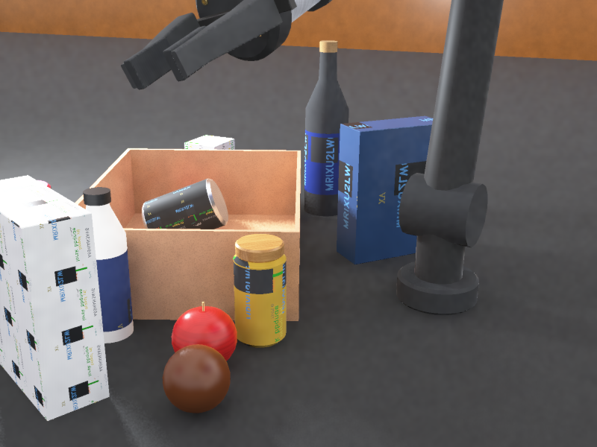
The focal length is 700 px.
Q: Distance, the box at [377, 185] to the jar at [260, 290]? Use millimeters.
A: 313 millimeters
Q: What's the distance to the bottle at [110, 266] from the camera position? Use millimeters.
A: 799 millimeters
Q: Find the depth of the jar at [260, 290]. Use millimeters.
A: 790 millimeters
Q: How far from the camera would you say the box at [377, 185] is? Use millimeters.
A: 1026 millimeters
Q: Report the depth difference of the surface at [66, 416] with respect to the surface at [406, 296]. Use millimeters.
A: -224 millimeters
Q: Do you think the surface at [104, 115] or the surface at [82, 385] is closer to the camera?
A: the surface at [82, 385]
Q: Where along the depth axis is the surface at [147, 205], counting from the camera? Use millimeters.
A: 1034 millimeters
